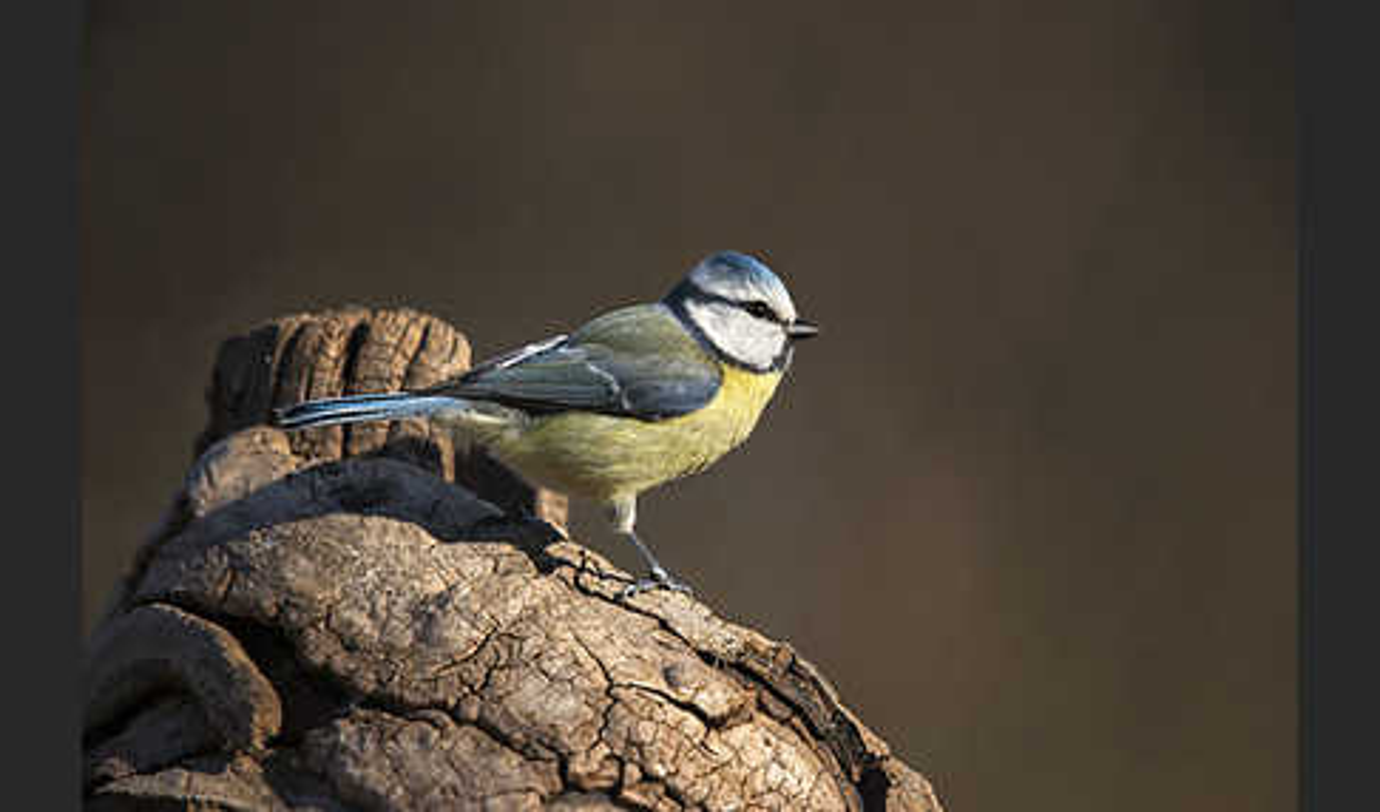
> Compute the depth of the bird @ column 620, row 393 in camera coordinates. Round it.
Approx. 37 centimetres
